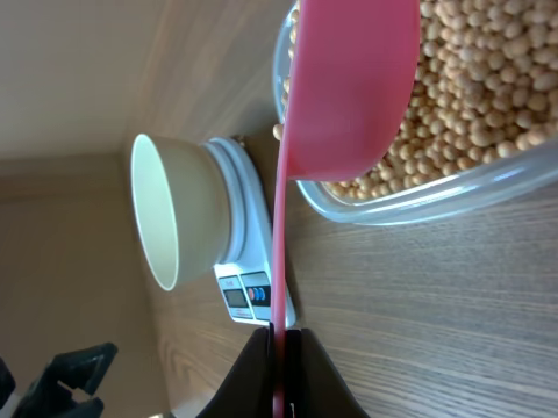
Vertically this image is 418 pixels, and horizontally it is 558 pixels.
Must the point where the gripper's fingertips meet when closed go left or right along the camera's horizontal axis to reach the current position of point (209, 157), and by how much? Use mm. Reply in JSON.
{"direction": "left", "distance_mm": 72}

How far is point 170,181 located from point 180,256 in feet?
0.223

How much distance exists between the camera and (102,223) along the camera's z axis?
3.656ft

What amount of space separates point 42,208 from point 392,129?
1164 millimetres

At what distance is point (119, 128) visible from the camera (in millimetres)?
994

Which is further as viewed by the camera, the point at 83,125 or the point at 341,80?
the point at 83,125

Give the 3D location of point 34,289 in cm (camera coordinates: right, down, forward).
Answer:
(-65.5, 21.6, 101.2)

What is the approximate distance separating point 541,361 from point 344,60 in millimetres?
180

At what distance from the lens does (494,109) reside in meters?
0.143

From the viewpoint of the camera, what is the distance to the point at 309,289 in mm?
352

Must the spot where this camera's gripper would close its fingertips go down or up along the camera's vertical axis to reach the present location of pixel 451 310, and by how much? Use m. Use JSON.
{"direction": "down", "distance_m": 0.026}

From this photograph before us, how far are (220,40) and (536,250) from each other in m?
0.385

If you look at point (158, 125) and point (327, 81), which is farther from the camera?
point (158, 125)

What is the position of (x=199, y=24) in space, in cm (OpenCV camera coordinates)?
(-10.1, -23.5, 47.9)

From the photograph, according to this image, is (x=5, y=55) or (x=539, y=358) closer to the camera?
(x=539, y=358)

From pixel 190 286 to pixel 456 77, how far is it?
0.630 metres

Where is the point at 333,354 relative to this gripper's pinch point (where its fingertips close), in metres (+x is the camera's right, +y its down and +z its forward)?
(0.047, 0.096, 0.242)

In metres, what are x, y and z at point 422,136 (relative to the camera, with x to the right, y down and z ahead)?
(0.062, -0.031, 0.161)

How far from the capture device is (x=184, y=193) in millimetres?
340

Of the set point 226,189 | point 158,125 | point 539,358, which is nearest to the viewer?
point 539,358

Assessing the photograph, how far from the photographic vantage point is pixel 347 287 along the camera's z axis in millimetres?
305

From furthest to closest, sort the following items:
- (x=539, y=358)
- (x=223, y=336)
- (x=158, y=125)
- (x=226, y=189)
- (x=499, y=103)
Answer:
(x=158, y=125) → (x=223, y=336) → (x=226, y=189) → (x=539, y=358) → (x=499, y=103)

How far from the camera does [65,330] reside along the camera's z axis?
102.8 centimetres

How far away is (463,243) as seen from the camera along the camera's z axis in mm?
209

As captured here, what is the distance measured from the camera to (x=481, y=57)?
146mm

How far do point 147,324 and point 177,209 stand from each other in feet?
2.997

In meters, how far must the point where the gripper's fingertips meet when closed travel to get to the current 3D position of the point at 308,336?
0.011
